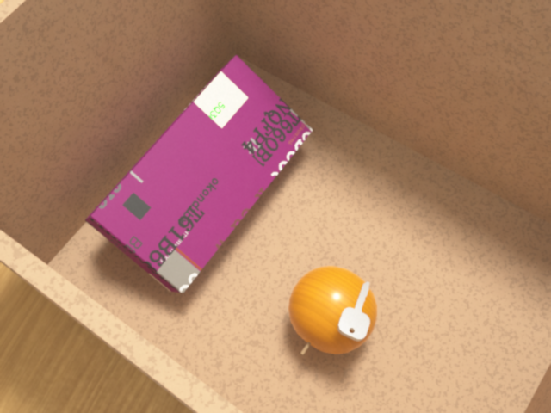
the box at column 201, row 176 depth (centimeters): 49
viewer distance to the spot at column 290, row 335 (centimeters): 49
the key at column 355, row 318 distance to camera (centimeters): 43
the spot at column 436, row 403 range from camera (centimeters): 46
